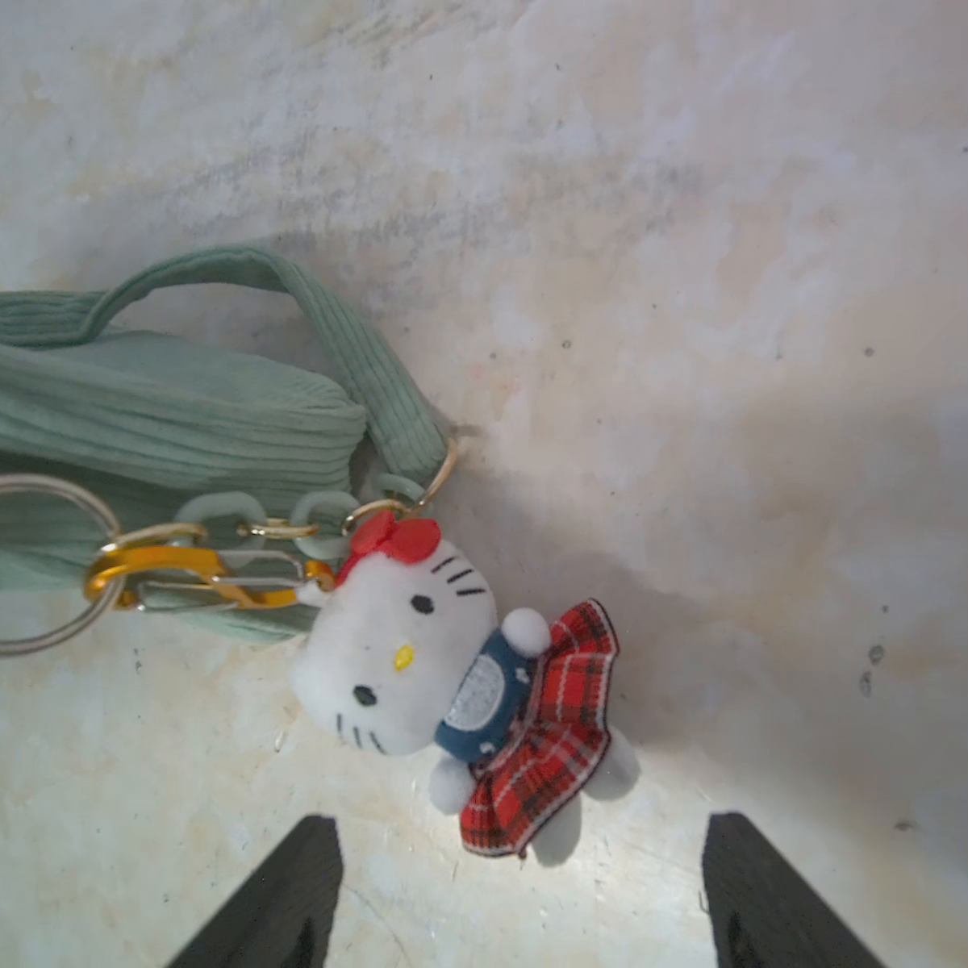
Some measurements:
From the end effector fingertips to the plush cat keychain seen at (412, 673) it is 1.6 in.
